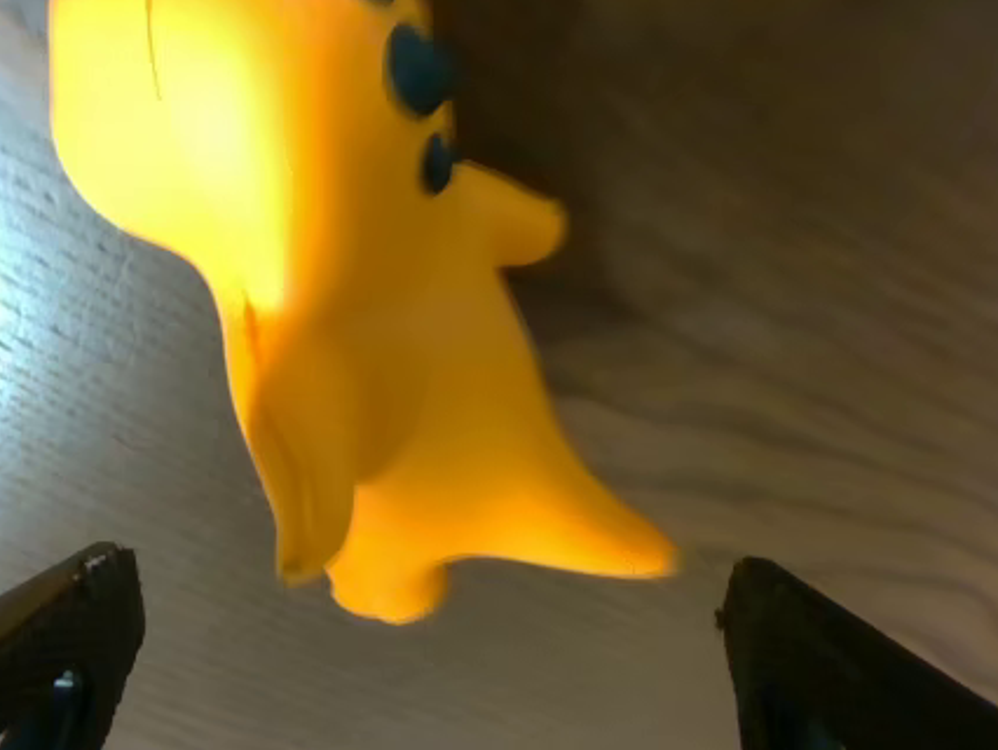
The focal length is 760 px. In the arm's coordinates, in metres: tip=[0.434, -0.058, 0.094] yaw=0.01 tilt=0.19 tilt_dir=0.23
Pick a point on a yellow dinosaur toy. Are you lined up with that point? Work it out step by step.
Yellow dinosaur toy: pixel (315, 266)
Where the gripper would land: (349, 307)
Offset right in the picture ≈ -0.010 m
Offset up in the picture ≈ 0.032 m
Picture right, in the arm's axes = (cos(yaw), sin(yaw)) = (cos(0.01), sin(0.01)) = (1.000, 0.010)
Picture up, in the arm's axes = (-sin(yaw), cos(yaw)) = (-0.010, 1.000)
Move = offset right · picture right + offset up · picture up = -0.010 · (1.000, 0.010) + 0.032 · (-0.010, 1.000) = (-0.010, 0.032) m
Target = tip + move = (0.434, -0.058) + (-0.010, 0.032) = (0.424, -0.026) m
Distance to move = √((-0.010)² + 0.032²) = 0.034 m
Lined up (within 0.02 m)? 0.034 ≥ 0.02, so no
